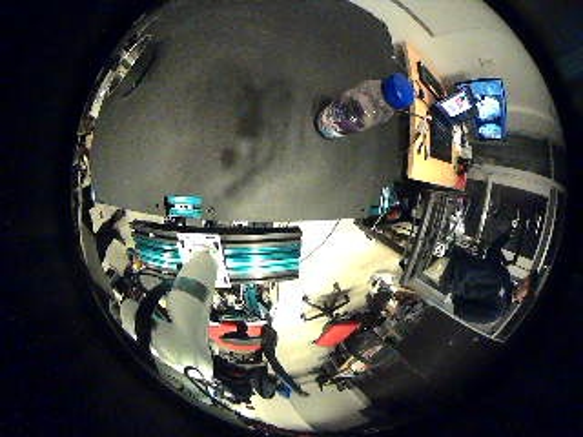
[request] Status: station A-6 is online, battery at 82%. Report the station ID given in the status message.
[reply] A-6
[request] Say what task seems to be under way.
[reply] A robot appears to be set up to handle the bottle on the dark table, though no grasp is visible yet.
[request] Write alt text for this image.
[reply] Fisheye photo of a clear bottle on a dark tabletop in a cluttered robotics workspace.
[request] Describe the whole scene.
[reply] A fisheye view shows a dark surface with a clear plastic bottle lying on it, next to a teal and silver rail. A pale robot arm is mounted near the rail, and the room beyond is cluttered with equipment and red seats. A wooden desk with a computer screen stands off to the right.
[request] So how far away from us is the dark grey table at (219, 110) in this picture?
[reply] Close to 219 mm.
